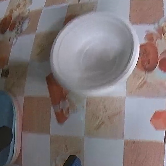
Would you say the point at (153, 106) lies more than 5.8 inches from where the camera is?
Yep
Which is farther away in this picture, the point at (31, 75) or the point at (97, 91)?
The point at (31, 75) is farther.
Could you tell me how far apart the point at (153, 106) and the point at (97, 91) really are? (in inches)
Somewhere around 3.6 inches.
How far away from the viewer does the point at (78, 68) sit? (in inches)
11.4 inches, roughly.
